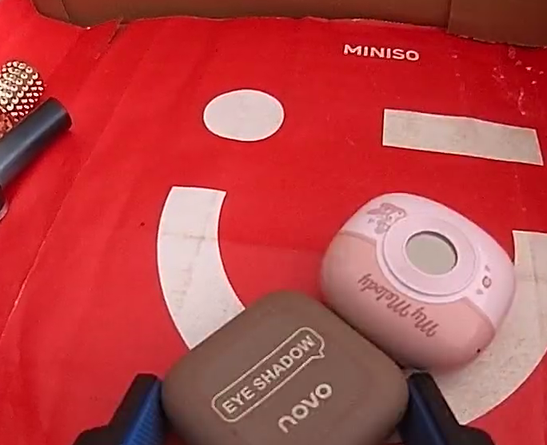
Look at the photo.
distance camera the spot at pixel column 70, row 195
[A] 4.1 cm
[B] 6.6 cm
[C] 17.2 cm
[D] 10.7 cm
[C]
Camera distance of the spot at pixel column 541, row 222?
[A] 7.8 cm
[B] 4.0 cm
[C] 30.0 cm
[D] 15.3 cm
[D]
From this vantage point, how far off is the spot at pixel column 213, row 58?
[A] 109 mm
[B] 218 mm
[B]
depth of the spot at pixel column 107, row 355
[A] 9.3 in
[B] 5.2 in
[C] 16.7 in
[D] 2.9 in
[B]
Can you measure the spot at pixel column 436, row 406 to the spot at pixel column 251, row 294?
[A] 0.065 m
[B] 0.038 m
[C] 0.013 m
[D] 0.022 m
[A]
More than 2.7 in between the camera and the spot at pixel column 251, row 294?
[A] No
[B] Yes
[B]
